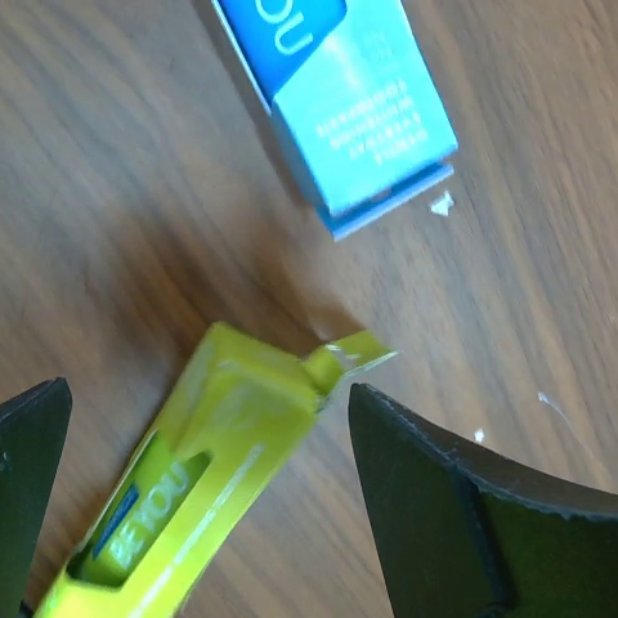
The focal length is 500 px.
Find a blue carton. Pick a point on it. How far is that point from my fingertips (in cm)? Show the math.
Where the fingertips would meet: pixel (207, 396), depth ≈ 14.8 cm
Blue carton: pixel (336, 70), depth ≈ 12.4 cm
Forward = object depth - fingertip depth = 12.4 - 14.8 = -2.4 cm
Right of the fingertips ≈ 3.3 cm
Down from the fingertips ≈ -8.5 cm
Distance = sqrt(forward^2 + right^2 + down^2) = sqrt((-2.4)^2 + 3.3^2 + (-8.5)^2) = 9.4 cm
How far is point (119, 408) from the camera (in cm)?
18.3
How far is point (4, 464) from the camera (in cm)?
10.6
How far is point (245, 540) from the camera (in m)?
0.199
